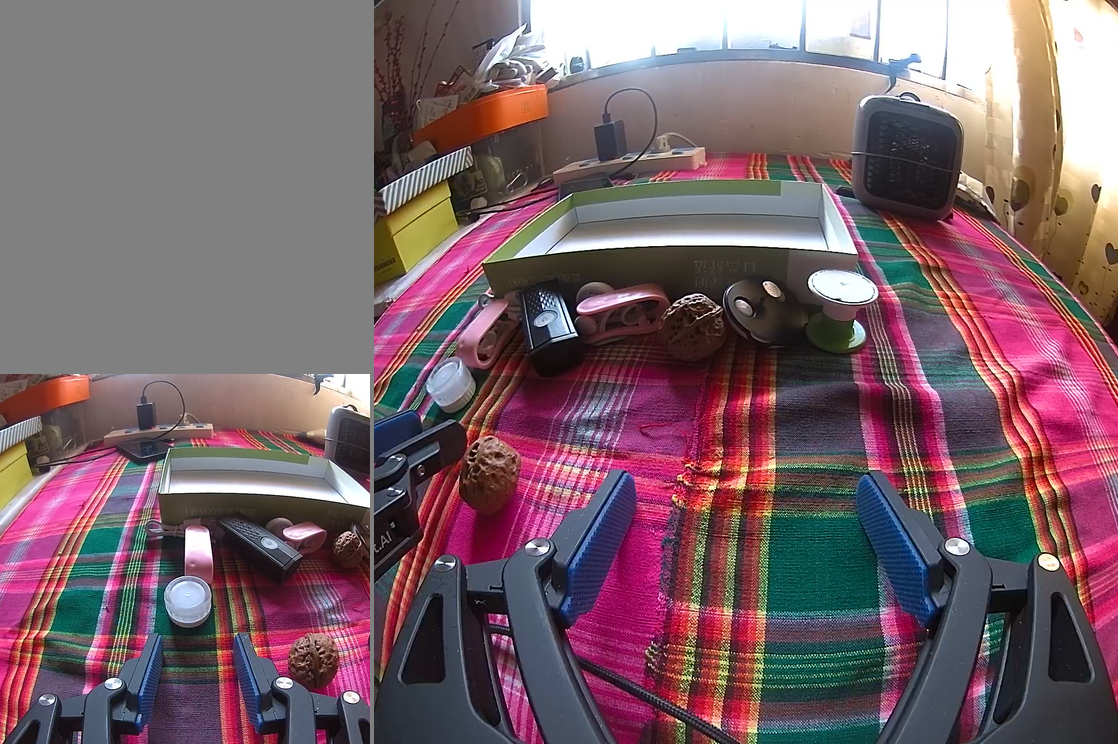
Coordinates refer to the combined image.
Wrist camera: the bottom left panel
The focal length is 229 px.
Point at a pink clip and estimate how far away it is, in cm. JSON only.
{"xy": [198, 553], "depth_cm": 14.6}
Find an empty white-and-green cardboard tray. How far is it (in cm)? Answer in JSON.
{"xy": [258, 478], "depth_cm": 27.3}
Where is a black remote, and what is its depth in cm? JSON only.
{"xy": [259, 547], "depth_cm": 15.0}
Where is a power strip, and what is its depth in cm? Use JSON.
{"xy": [157, 431], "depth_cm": 42.0}
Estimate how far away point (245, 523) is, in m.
0.168
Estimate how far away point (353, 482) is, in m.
0.224
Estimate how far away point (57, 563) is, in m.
0.174
